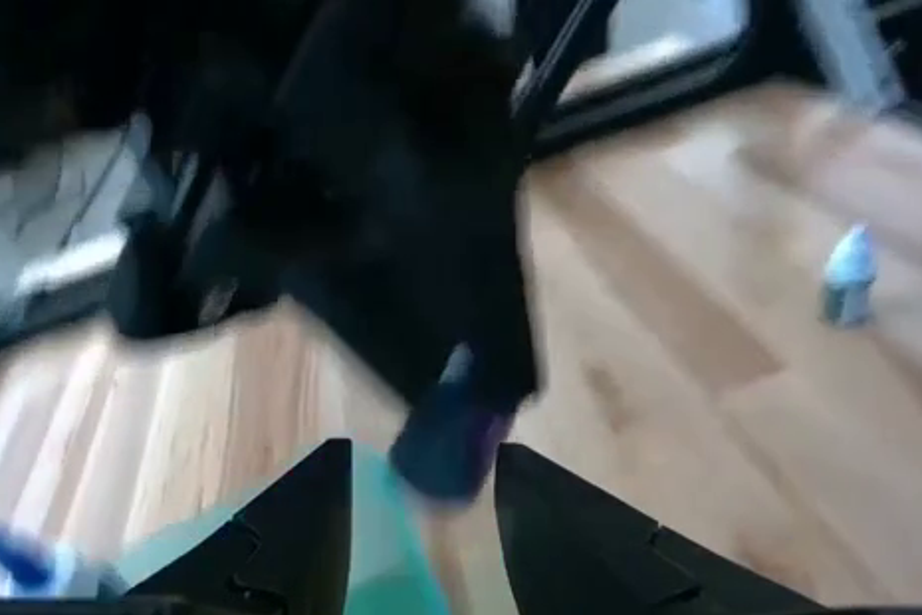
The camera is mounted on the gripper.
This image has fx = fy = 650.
- How far is the bottle @ (851, 264) from me, looking through this camera (cm)? Answer in a sentence.
- Relative to the camera, the bottle @ (851, 264) sits at a depth of 29.5 centimetres.
- I need to line up with the bottle @ (851, 264). How far sideways (cm)? Answer in a sentence.
- Centering the tool tip on the bottle @ (851, 264) calls for a sideways translation of 20.9 centimetres to the right.
